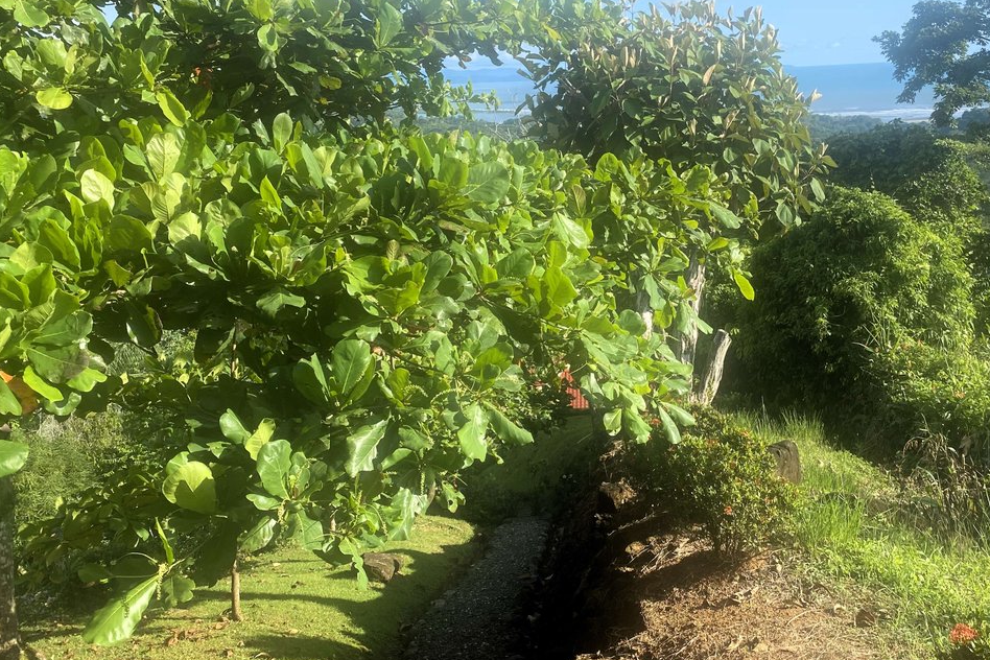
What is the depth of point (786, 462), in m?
6.375
